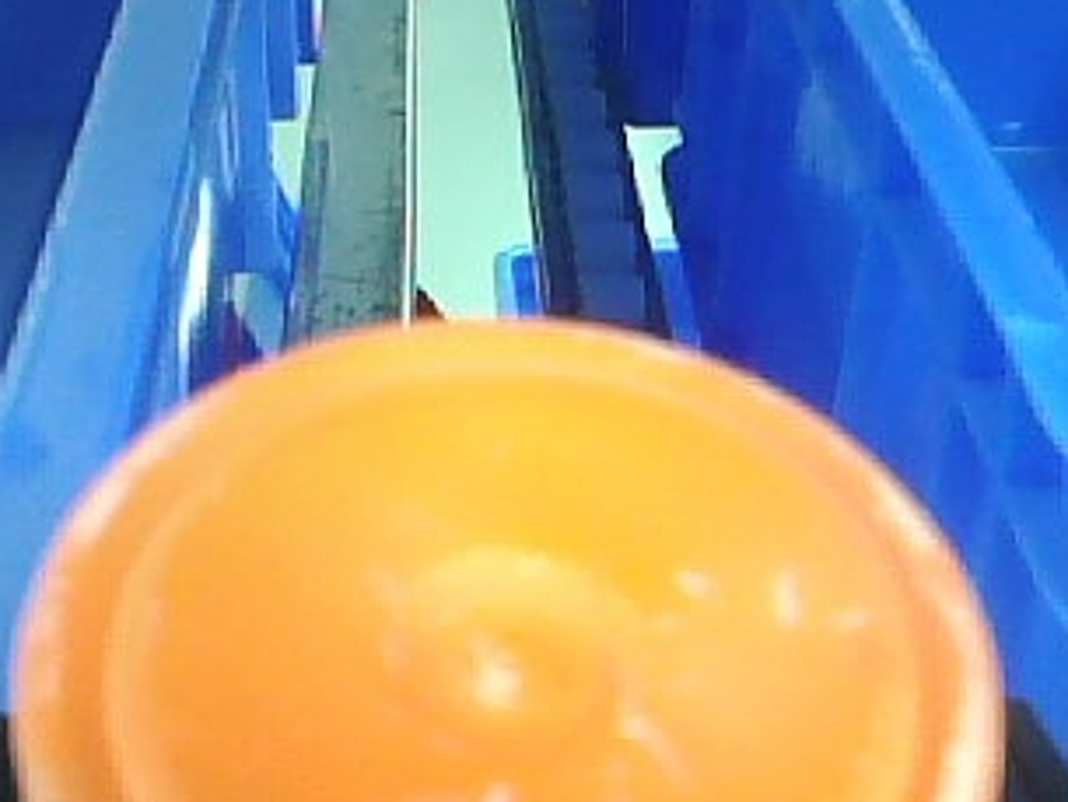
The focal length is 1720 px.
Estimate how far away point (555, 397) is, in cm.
9.5
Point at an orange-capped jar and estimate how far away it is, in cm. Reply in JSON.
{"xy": [512, 684], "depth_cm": 8.2}
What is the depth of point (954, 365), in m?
0.28
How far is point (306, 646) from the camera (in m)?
0.08
